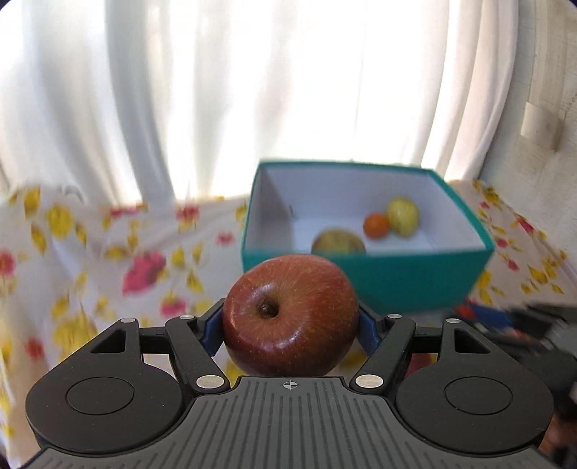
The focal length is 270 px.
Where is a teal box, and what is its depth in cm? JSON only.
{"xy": [431, 269], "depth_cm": 25.3}
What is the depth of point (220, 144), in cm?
44.2
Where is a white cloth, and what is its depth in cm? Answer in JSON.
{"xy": [155, 101], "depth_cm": 35.8}
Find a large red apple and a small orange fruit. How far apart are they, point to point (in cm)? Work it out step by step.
Large red apple: at (291, 313), depth ≈ 10.4 cm
Small orange fruit: at (377, 225), depth ≈ 39.7 cm
Difference across the image ≈ 14.4 cm
Depth difference = 39.7 − 10.4 = 29.3 cm
Total distance = √(difference across the image² + depth difference²) = √(14.4² + 29.3²) = 32.6 cm
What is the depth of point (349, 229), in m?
0.439
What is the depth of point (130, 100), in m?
0.331
